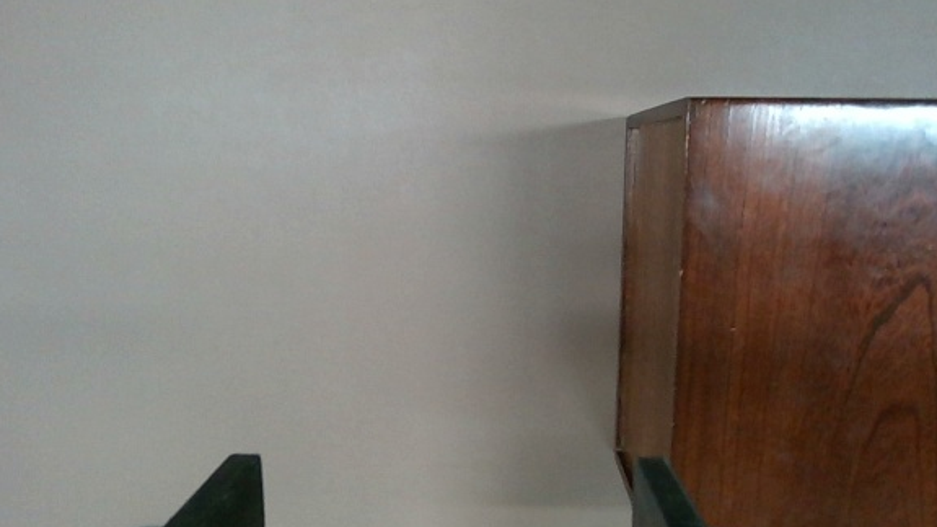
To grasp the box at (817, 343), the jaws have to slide right.
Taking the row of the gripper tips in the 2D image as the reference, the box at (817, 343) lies above it.
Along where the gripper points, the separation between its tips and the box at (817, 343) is 25.5 cm.
